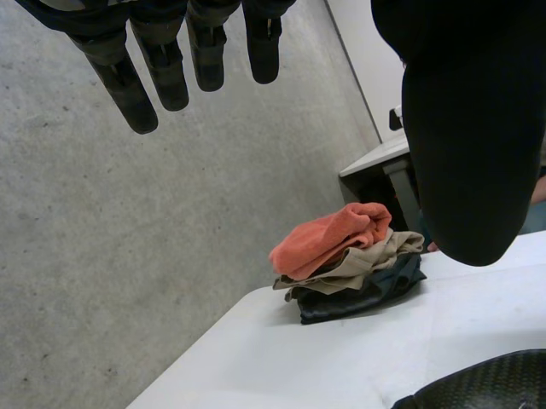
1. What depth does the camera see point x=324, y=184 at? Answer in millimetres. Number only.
1632
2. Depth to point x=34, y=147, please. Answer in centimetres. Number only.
64
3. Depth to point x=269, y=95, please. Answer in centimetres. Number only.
143
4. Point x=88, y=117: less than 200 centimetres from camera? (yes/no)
yes
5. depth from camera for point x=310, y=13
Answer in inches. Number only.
86
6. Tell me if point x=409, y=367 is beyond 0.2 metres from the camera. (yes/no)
yes
